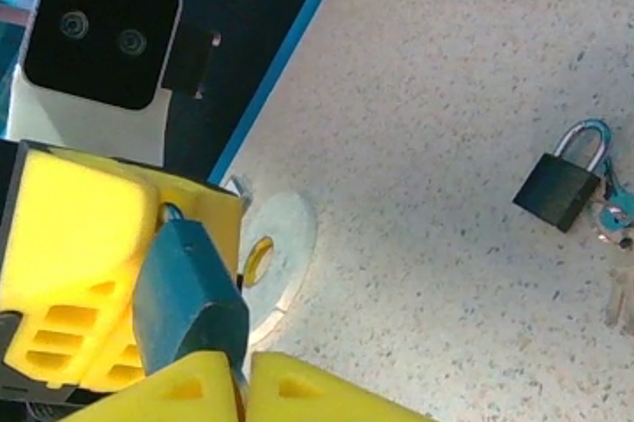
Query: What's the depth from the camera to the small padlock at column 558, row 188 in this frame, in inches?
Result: Roughly 11.8 in.
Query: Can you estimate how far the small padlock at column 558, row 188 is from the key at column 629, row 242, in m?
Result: It's about 0.039 m.
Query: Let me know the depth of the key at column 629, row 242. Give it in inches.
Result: The key at column 629, row 242 sits about 10.5 in away.
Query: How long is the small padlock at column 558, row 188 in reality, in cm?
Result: I'd say 5.1 cm.
